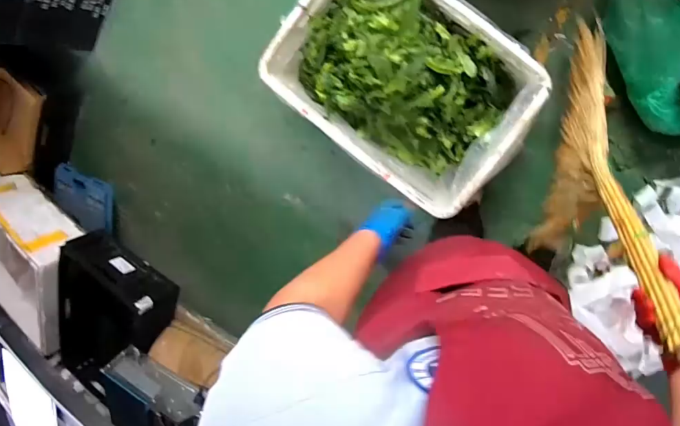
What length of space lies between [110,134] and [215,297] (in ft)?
2.68

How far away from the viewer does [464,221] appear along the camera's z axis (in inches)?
50.53

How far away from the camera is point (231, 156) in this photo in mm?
1463

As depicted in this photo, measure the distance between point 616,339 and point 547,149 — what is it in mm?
649

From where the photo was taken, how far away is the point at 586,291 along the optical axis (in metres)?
1.10

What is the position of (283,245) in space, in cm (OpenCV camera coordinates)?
(-20.2, 11.8, 150.1)

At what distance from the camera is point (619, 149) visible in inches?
41.95

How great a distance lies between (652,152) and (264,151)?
1277 millimetres

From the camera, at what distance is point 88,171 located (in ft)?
5.47

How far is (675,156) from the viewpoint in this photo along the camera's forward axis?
3.364 feet

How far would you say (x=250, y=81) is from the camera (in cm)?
134.2

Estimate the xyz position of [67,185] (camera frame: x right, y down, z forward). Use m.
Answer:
(-1.264, -0.077, 1.648)

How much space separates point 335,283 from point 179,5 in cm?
131.2

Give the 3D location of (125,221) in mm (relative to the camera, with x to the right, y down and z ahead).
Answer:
(-960, 64, 1712)

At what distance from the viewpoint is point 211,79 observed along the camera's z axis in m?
1.39

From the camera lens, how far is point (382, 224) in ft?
1.93

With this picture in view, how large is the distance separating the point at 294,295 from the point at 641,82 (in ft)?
3.34

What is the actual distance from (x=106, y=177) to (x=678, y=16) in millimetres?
2140
